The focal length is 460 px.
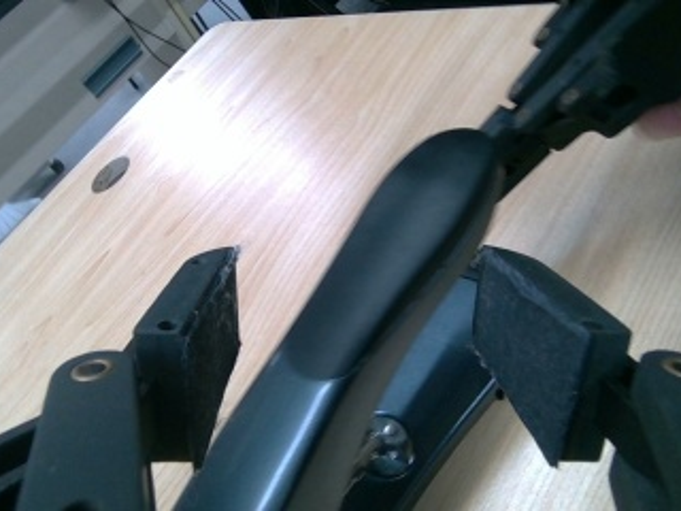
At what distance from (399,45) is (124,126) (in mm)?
329

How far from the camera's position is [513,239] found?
0.240m

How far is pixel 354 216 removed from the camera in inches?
11.55

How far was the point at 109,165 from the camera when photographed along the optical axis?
0.475 metres

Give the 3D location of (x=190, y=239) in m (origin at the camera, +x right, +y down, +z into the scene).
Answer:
(-0.115, -0.012, 0.346)

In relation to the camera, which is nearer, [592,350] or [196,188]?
[592,350]

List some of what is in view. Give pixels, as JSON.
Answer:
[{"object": "black stapler", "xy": [390, 277]}]

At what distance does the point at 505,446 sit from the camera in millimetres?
189

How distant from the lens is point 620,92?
0.515 feet

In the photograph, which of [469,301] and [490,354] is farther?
[469,301]

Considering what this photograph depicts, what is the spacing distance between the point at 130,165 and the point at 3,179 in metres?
1.113

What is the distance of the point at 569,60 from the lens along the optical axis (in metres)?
0.172

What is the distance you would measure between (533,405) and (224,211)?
29.8 cm

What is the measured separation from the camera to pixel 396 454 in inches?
7.34

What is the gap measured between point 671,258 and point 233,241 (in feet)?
0.817

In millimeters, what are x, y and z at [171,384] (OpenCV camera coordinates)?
(-26, 20, 70)

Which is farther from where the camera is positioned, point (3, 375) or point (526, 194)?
point (3, 375)

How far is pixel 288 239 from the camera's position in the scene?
0.305 metres
